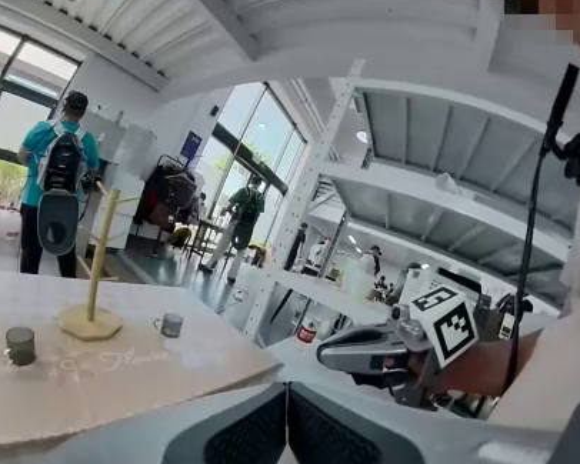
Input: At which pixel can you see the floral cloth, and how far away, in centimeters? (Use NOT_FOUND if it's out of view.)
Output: NOT_FOUND
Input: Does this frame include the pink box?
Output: nope
